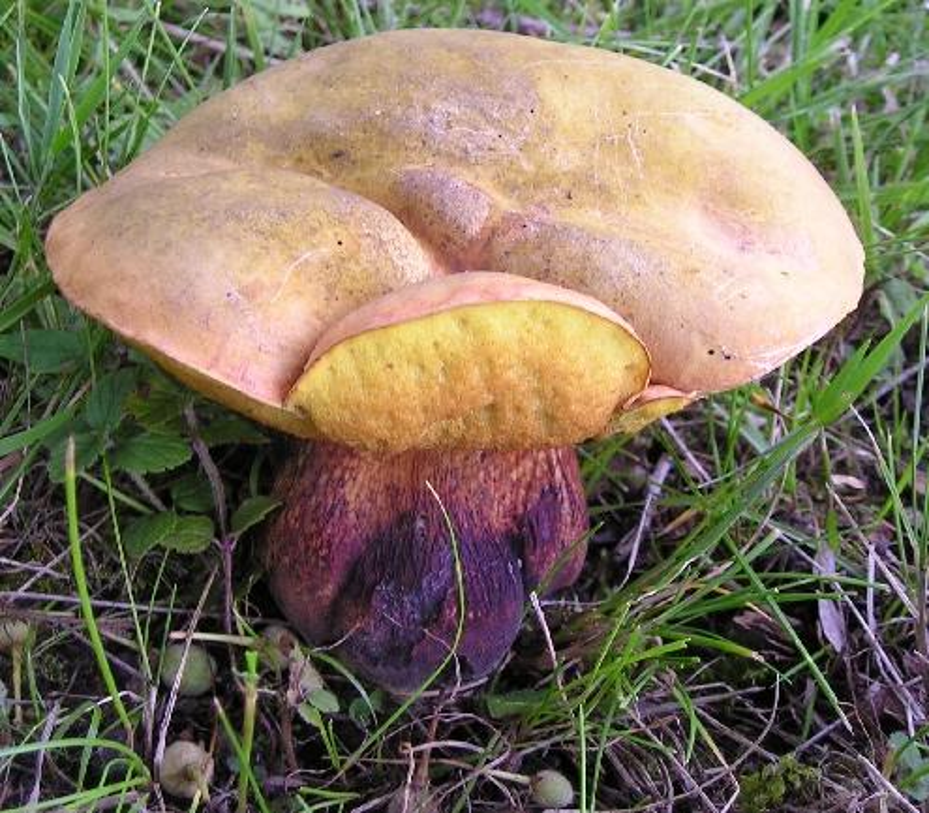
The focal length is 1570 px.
The mushroom base length, in m? No need to be exact. 0.06
What's the end-to-end length of the twig at <646, 513>, in m? No need to be exact. 0.03
What distance separates the twig at <646, 513> from the mushroom base at <408, 552>, in m? No need to be exact. 0.06
